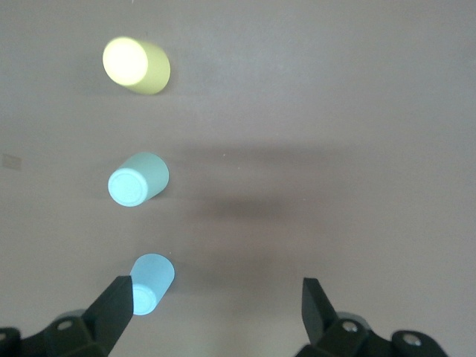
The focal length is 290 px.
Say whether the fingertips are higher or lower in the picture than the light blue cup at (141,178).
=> The fingertips are lower in the picture.
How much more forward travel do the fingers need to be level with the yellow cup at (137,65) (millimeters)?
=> Along where the gripper points, the separation between its tips and the yellow cup at (137,65) is 214 millimeters.
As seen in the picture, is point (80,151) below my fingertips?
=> No.
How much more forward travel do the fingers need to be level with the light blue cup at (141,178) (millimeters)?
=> Along where the gripper points, the separation between its tips and the light blue cup at (141,178) is 237 millimeters.
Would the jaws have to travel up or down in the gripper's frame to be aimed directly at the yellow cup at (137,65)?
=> In the end effector's frame, pointing straight at the yellow cup at (137,65) requires the gripper to move up.
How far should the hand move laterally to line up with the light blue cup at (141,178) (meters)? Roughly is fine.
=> Relative to the jaws, the side-to-side position of the light blue cup at (141,178) is 0.12 meters left.
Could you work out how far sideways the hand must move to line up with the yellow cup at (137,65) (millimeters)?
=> The side offset from the fingertips to the yellow cup at (137,65) works out to 113 millimeters left.
